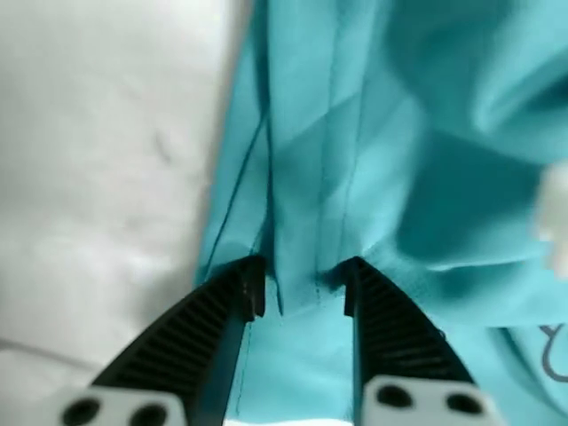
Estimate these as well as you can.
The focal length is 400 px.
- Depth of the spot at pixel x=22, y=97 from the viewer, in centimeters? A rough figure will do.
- 11 centimeters.
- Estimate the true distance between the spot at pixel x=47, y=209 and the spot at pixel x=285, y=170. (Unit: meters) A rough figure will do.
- 0.08 meters.
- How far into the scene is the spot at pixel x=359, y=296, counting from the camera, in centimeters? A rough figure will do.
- 11 centimeters.
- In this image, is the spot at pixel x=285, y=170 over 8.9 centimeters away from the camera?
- Yep.
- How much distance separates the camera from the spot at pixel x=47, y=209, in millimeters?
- 129 millimeters.
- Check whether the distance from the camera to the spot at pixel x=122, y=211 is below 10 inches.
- Yep.
